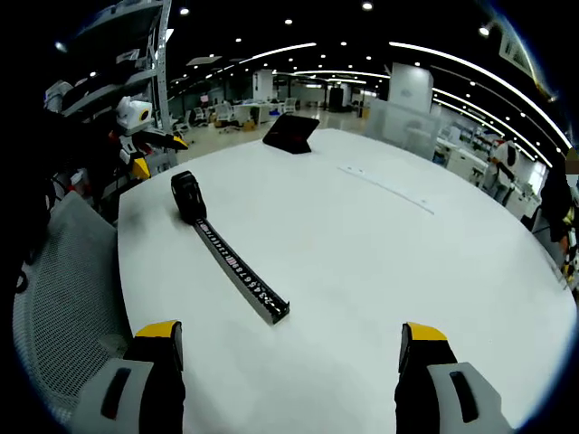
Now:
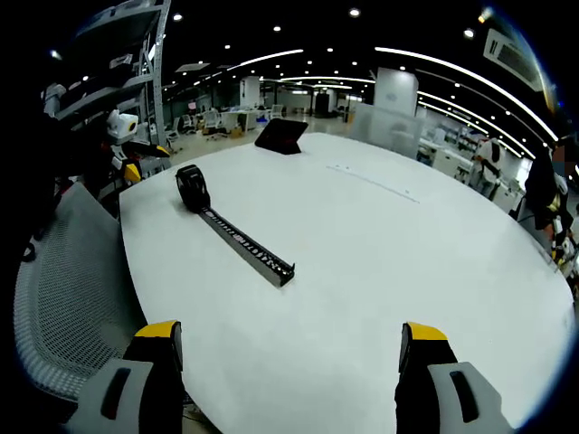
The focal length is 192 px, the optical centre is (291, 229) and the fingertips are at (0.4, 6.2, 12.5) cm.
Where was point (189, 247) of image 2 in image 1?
[182, 260]
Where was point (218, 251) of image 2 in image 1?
[211, 268]
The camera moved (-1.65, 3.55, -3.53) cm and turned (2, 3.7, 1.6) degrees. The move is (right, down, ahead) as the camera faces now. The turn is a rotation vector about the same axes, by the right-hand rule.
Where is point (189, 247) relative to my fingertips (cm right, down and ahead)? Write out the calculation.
Same point in image 1: (182, 260)
Lens distortion: too large to triangulate
Depth by eye ≈ 25.9 cm
Right of the camera ≈ -15.4 cm
Down from the camera ≈ 2.7 cm
From the fingertips = (right, down, depth) - fingertips = (-15.4, 2.7, 25.9) - (0.4, 6.2, 12.5) = (-15.8, -3.5, 13.4) cm
Between the fingers? no
